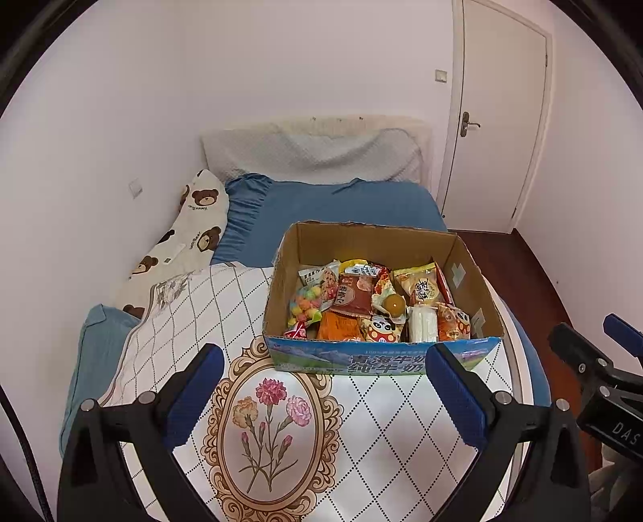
Question: What's the depth to the spot at (433, 84)? Round it. Tell me briefly.
Answer: Maybe 1.11 metres.

Question: When you look at this photo, can you tell me which of the two, the spot at (413, 427) or the spot at (427, 86), is positioned farther away from the camera that took it? Answer in a sentence.
Answer: The spot at (427, 86) is more distant.

Question: What depth does the camera see the spot at (185, 151) at? Round it. Tell me briefly.
Answer: 1.23 metres from the camera.

Question: depth from camera for the spot at (284, 158)
Round it. Tell me briefly.
Answer: Somewhere near 1.44 metres.

Question: what's the gap in depth from the spot at (399, 465) to the spot at (424, 172)
Round it. Tell me briefly.
Answer: About 1.22 metres.

Question: What is the direct line distance between the spot at (424, 172) and the spot at (399, 465)? Round it. Tell me briefly.
Answer: ~1.63 metres

Question: What's the as-the-crow-flies distance from the spot at (433, 84) to the spot at (427, 86)? Round it. Tell me briefly.
Answer: Roughly 0.05 metres.

Question: What's the 3D distance the spot at (413, 427) to the spot at (284, 158)? Round it. Tell me briefly.
Answer: Best guess: 1.54 metres.

